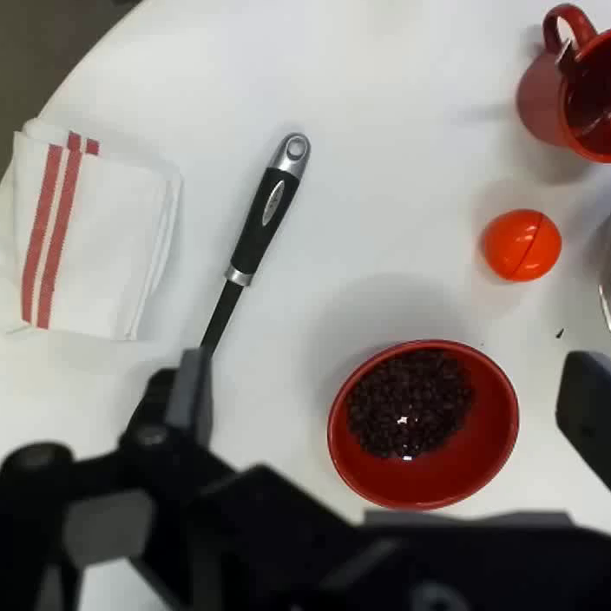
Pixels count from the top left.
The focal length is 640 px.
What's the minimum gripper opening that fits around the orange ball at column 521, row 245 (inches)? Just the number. 2.4
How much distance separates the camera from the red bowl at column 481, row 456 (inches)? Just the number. 22.9
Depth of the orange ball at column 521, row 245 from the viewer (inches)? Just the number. 19.7
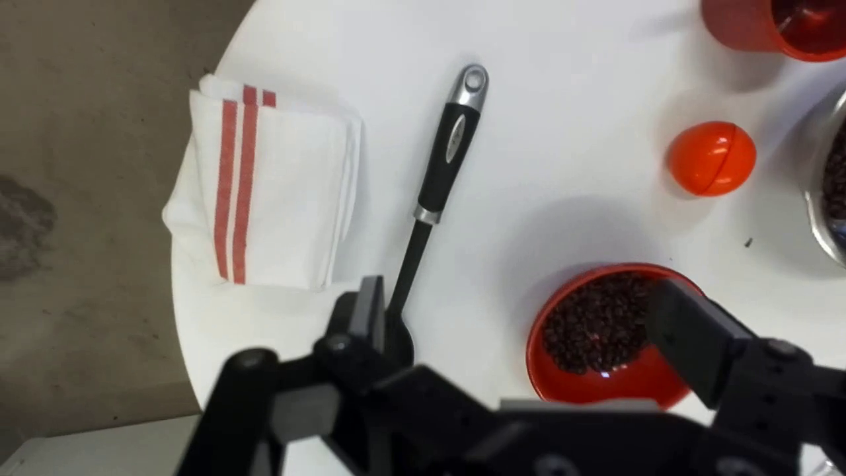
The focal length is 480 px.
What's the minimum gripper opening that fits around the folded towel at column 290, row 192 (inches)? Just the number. 5.8
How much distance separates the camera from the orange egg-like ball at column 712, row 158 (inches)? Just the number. 14.3
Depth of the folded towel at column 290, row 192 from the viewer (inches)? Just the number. 14.4
